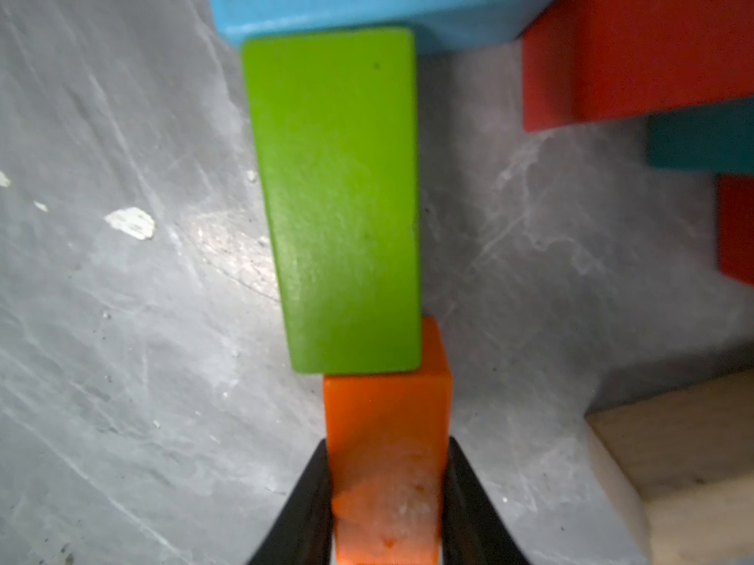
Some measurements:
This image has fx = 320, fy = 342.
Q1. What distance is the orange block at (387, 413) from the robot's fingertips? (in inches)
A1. approx. 1.2 in

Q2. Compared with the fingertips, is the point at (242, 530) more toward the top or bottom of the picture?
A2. bottom

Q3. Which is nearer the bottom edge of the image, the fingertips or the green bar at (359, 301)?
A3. the fingertips

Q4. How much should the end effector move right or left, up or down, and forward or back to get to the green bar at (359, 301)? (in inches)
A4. left 0.1 in, up 2.1 in, back 0.2 in

